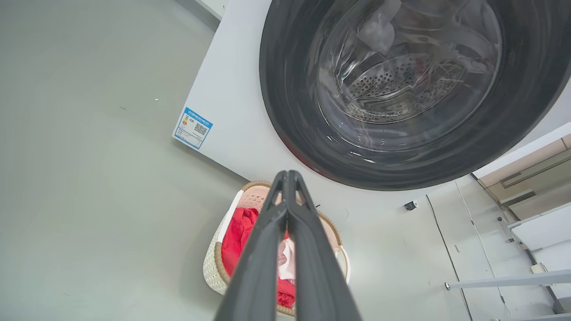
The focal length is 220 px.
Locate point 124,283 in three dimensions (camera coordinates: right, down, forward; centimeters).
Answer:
(-28.5, 19.8, 36.6)

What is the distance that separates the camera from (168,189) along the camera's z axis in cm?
50.6

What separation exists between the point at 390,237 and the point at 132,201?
101.3 cm

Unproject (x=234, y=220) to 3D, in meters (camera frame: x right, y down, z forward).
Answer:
(-0.112, 0.110, 0.472)

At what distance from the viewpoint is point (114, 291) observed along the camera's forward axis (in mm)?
352

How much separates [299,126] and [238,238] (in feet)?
0.905

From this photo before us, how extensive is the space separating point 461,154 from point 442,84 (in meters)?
0.146

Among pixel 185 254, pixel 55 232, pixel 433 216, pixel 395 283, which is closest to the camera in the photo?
pixel 55 232

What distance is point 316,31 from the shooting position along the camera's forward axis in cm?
33.5

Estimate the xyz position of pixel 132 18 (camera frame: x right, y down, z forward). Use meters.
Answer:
(-0.543, -0.536, 0.727)

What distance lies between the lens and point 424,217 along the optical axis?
54.39 inches

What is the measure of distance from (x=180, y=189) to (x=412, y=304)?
96.8cm

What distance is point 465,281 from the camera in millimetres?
1202

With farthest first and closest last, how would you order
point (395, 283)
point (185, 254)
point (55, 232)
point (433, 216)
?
point (433, 216)
point (395, 283)
point (185, 254)
point (55, 232)

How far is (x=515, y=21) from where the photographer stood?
266mm

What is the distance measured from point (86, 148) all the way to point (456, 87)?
2.443ft

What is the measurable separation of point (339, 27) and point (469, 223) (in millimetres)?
2223

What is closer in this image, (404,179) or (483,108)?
(483,108)

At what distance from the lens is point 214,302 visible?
0.434 meters

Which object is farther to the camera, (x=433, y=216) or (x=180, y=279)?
(x=433, y=216)

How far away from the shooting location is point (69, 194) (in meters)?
0.384

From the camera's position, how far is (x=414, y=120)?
1.458 feet

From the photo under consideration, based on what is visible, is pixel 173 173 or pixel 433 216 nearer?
pixel 173 173
